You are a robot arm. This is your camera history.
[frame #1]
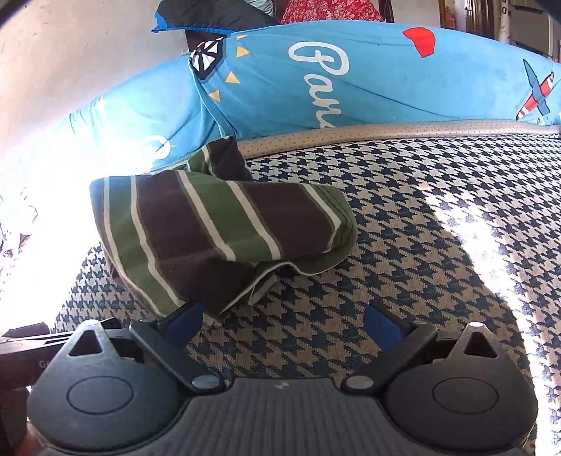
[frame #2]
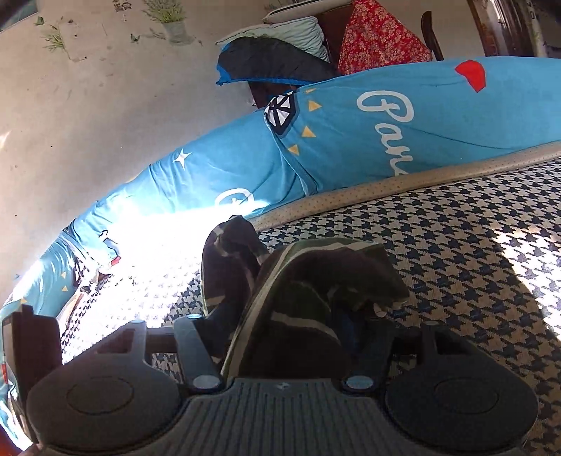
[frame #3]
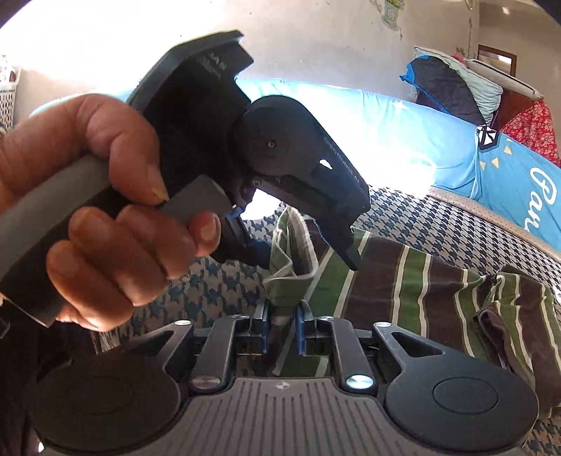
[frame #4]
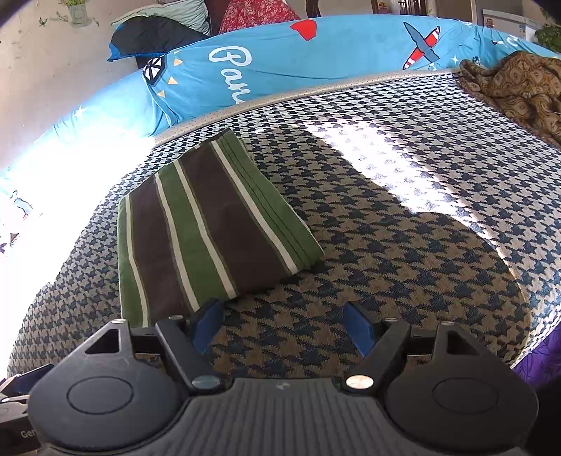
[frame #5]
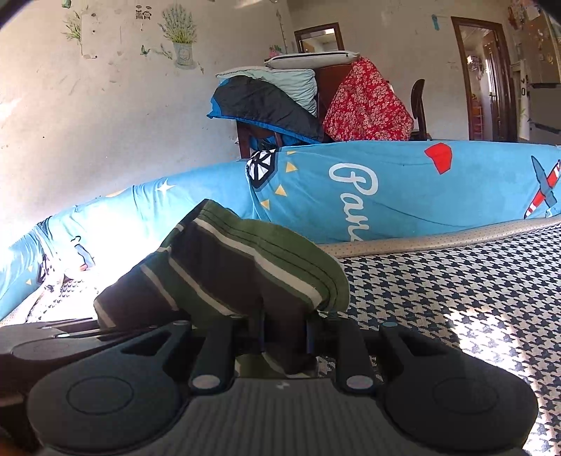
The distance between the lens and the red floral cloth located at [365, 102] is 102.3 centimetres.
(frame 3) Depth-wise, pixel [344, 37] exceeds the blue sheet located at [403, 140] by 45.4 centimetres.
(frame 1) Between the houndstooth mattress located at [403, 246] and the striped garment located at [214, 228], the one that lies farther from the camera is the houndstooth mattress.
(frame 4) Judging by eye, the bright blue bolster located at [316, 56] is 44.2 centimetres from the camera.
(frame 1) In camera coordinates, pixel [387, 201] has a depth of 25.3 centimetres.
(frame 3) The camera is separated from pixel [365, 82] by 113.7 centimetres.
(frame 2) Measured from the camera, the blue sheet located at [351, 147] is 36.0 centimetres away.
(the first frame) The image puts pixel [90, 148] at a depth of 35.2 centimetres.
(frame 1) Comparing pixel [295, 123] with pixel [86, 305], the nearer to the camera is pixel [86, 305].
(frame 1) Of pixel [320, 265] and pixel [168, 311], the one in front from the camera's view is pixel [168, 311].
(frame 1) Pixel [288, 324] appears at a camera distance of 20.2 centimetres.
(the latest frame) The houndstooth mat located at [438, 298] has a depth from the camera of 29.5 centimetres.
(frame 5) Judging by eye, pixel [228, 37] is 139.2 centimetres from the camera.
